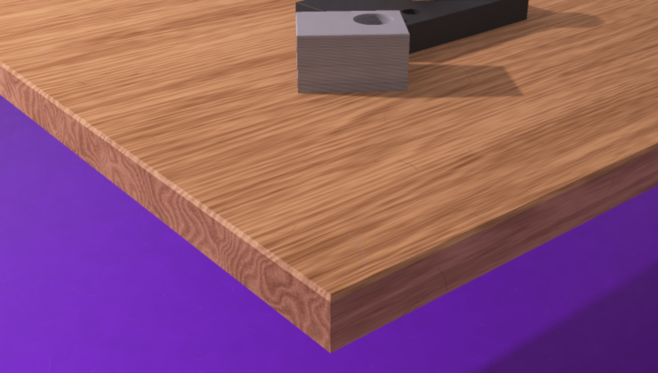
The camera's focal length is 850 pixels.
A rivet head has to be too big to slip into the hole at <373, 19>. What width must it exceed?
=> 2.7 cm
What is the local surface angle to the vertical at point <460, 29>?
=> 0 deg
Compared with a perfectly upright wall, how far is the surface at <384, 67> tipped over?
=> 0 deg
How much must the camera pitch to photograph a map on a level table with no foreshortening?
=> 63 deg
